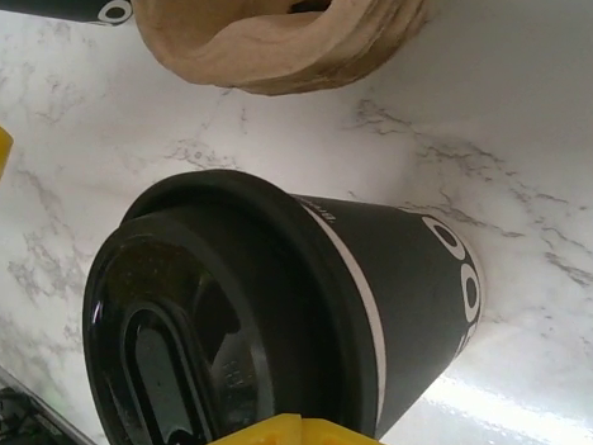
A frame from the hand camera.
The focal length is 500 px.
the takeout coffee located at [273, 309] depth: 9.2 centimeters
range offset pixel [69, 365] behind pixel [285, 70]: 26.0 centimeters
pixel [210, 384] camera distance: 9.9 centimeters
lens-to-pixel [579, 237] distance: 16.4 centimeters
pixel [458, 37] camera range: 18.7 centimeters
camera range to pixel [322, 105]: 22.8 centimeters
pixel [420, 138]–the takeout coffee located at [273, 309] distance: 12.9 centimeters
